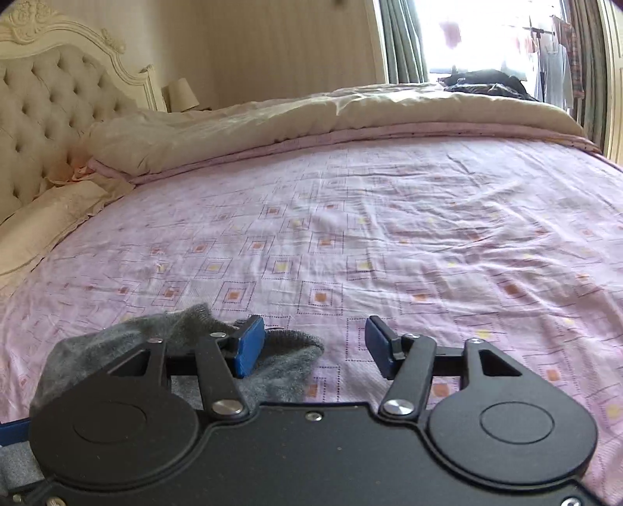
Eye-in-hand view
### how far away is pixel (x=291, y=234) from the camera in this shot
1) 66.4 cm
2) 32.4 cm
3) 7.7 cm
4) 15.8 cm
2

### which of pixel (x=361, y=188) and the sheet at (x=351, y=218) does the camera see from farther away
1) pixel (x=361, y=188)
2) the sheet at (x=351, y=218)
1

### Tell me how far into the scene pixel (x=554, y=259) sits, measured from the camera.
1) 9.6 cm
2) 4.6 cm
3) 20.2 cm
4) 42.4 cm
3

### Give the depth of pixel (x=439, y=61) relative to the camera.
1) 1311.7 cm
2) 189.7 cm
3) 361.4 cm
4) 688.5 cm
2

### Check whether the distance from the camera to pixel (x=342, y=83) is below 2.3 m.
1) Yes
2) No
1

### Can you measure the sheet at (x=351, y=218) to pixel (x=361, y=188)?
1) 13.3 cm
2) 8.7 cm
2

